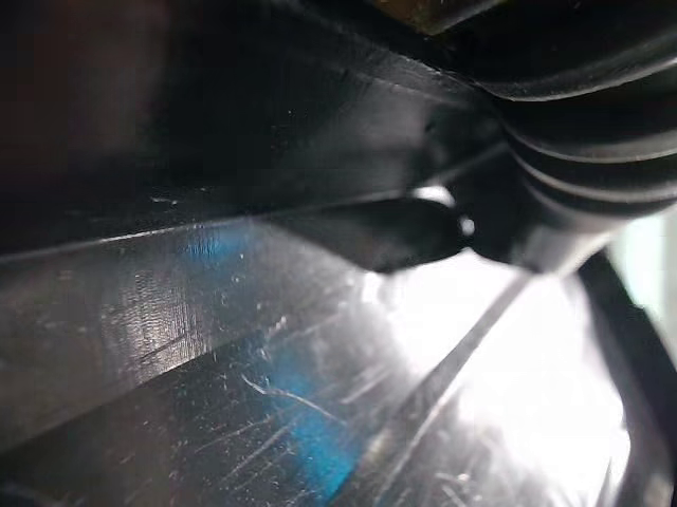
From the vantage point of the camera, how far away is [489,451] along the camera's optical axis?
0.104m

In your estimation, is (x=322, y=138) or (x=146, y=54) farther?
(x=322, y=138)

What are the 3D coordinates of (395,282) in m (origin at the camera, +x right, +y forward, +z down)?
(0.016, 0.109, 0.006)

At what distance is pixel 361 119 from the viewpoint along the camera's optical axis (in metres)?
0.066

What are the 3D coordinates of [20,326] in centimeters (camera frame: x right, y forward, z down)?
(-5.7, 5.5, 1.1)

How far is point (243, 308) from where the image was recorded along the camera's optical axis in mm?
79

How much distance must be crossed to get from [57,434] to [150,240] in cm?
3.9

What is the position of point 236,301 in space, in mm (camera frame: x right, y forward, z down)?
(-27, 78, 9)

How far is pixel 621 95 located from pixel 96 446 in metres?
0.115

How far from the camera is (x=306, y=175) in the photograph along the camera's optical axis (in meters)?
0.078

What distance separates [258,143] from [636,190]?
8.0cm

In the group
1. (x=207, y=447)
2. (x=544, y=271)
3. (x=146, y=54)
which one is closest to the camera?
(x=146, y=54)

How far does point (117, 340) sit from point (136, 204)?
27 millimetres

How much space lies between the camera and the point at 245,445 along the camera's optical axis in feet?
0.227

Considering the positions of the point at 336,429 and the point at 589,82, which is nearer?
the point at 589,82

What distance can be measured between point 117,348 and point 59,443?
17 mm

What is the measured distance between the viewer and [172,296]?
71 mm

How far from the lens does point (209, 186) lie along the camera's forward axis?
67mm

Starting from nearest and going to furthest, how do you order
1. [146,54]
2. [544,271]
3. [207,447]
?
[146,54], [207,447], [544,271]

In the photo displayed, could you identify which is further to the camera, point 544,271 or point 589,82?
point 544,271

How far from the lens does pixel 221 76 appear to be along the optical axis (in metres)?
0.045

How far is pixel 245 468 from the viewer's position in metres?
0.067
